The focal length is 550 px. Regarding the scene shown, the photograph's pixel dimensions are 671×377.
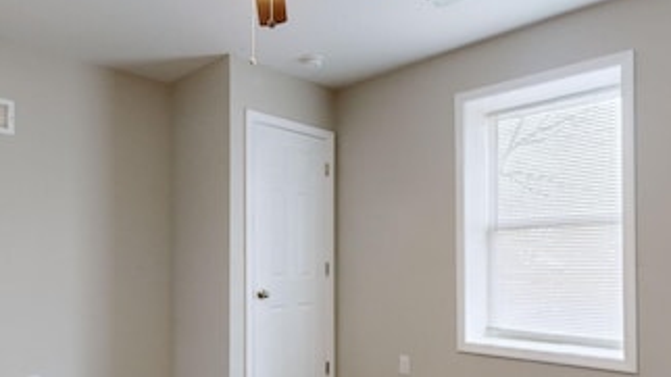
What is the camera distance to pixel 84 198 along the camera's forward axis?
11.9ft

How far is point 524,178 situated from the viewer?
131 inches

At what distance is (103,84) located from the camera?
380 centimetres

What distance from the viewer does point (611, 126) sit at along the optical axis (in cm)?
295

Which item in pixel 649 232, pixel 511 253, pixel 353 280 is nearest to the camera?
pixel 649 232

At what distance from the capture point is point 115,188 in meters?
3.77

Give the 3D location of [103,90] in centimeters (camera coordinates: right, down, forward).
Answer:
(-151, -61, 379)

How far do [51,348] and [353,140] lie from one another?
2.41 m

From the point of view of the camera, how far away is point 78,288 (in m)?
3.53

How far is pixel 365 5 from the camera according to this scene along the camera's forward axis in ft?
9.57

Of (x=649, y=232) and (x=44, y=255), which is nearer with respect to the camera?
(x=649, y=232)

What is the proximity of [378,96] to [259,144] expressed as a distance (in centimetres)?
91

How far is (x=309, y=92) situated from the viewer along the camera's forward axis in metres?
4.10

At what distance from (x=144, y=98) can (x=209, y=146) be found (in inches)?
25.9

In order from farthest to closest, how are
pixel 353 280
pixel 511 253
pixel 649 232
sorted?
pixel 353 280
pixel 511 253
pixel 649 232

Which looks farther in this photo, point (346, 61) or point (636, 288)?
point (346, 61)

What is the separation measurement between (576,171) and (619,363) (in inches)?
42.5

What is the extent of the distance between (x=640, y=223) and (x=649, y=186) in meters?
0.19

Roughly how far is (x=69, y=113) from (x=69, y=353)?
4.92 ft

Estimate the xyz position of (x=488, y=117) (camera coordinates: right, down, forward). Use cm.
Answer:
(98, -43, 352)

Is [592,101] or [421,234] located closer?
[592,101]

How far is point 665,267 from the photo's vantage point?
8.27ft

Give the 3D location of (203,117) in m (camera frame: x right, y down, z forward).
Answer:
(-0.87, -0.45, 3.81)
